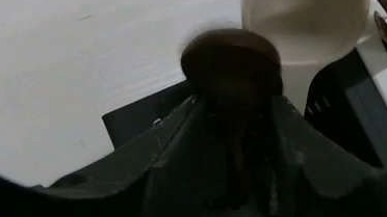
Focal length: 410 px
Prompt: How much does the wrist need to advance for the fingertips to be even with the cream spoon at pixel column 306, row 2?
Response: approximately 2.3 centimeters

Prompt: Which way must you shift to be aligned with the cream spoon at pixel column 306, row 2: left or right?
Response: right

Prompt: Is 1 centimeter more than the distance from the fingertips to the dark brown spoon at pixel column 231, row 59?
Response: nope

